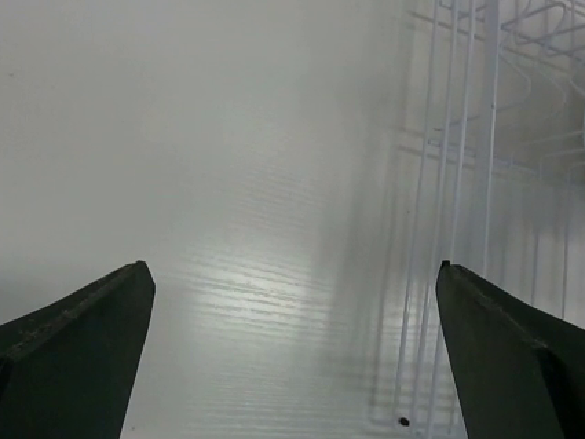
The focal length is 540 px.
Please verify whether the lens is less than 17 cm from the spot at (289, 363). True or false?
False.
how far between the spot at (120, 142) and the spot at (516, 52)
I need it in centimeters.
About 32.5 cm.
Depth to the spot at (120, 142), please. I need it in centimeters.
32.4 cm from the camera.
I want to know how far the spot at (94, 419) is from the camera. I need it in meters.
Maybe 0.115 m.
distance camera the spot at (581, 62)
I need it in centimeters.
The camera is 46.2 cm from the spot at (581, 62).
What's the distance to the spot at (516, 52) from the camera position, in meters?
Depth: 0.438 m.
